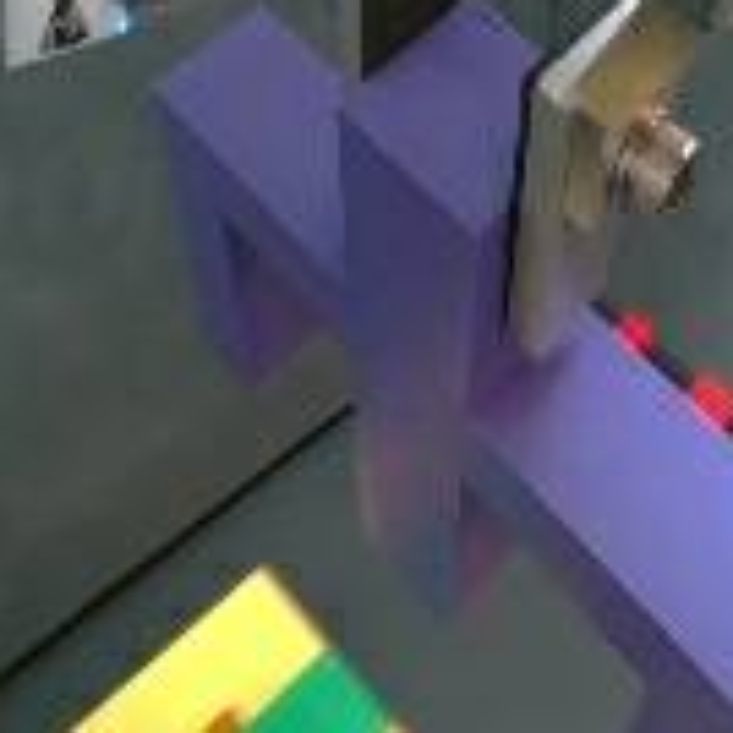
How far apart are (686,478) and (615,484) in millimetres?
12

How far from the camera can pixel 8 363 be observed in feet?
1.431

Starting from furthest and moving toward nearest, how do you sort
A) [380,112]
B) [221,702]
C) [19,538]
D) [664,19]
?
[19,538]
[221,702]
[380,112]
[664,19]

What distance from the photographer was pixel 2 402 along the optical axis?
0.433 metres

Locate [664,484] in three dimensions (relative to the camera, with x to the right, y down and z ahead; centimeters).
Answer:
(5.0, 1.5, 14.1)

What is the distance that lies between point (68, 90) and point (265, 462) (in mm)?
190

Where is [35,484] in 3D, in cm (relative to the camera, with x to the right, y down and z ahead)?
(-16.6, 4.5, 43.9)

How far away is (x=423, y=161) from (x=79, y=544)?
14.53 inches

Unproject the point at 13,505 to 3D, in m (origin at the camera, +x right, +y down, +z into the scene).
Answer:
(-0.174, 0.052, 0.432)

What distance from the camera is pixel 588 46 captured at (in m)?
0.112

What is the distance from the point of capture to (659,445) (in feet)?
0.475

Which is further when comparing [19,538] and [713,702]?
[19,538]

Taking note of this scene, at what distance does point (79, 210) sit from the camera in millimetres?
463

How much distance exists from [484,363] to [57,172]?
372 mm

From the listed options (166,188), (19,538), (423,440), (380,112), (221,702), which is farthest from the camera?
(166,188)

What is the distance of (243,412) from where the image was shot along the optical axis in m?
0.515

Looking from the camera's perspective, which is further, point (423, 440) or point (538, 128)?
point (423, 440)

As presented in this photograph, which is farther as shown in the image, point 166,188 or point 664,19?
point 166,188

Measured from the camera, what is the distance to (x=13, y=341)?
43.9 centimetres

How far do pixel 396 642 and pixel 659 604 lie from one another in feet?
1.143

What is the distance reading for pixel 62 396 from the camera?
1.480 feet

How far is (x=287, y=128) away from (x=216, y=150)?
15mm

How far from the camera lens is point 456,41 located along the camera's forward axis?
0.143 metres
